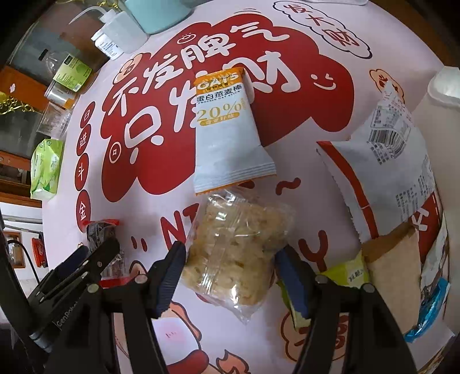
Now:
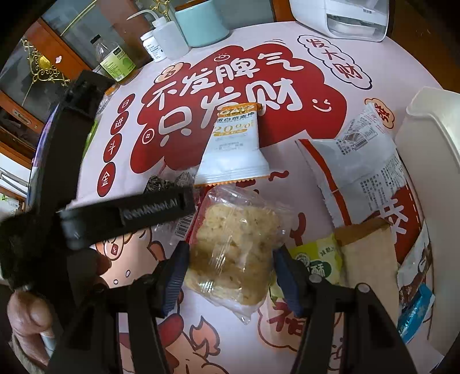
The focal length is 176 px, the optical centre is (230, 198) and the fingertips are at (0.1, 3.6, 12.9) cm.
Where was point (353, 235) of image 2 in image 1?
[380, 247]
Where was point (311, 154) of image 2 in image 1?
[335, 163]
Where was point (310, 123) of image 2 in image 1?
[315, 107]
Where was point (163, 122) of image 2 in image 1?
[129, 131]
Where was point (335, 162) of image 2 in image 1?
[366, 173]
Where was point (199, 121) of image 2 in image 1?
[171, 123]
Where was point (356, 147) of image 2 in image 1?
[396, 154]
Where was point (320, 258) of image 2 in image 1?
[349, 284]
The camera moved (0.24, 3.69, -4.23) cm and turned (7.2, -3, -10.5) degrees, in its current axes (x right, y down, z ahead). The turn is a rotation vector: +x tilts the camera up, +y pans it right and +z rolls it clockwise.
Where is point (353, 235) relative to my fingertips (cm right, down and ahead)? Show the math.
Match in image 1: (380, 247)
Lens distortion: too large to triangulate
Depth ≈ 12.1 cm
Right of the camera ≈ 10.5 cm
Down from the camera ≈ 3.2 cm
From the fingertips = (right, down, depth) − fingertips = (10.5, 3.2, 12.1) − (0.1, 3.6, 12.9) = (10.4, -0.4, -0.8) cm
Between the fingers? no
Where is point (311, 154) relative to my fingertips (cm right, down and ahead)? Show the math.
Match in image 1: (335, 163)
Lens distortion: large, but it has little effect on this depth
Corrected for the turn = (335, 163) rotated by (-7.2, 3, 10.5) degrees = (349, 206)
Shift in y = 206 − 154 = 52 px
Pixels from centre = 206 − 198 = 8 px
Depth = (focal length × move down − pixels from centre × move ahead) ÷ shift = (176 × 3.69 − 8 × (-4.23)) ÷ 52 = (649.44 − (-33.84)) ÷ 52 = 683.28 ÷ 52 = 13.1 cm
Right of the camera ≈ 6.6 cm
Down from the camera ≈ -3.6 cm
From the fingertips = (right, down, depth) − fingertips = (6.6, -3.6, 13.1) − (0.1, 3.6, 12.9) = (6.5, -7.2, 0.2) cm
Between the fingers? no
